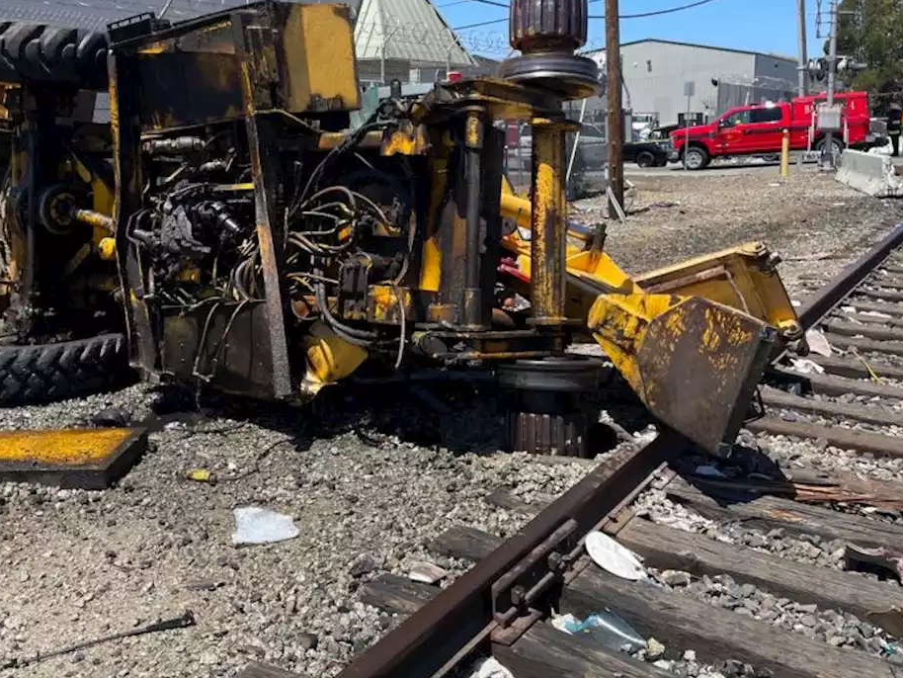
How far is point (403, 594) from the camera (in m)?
3.002
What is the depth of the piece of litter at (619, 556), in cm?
315.2
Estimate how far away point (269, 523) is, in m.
3.639
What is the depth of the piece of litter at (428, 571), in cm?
316.0
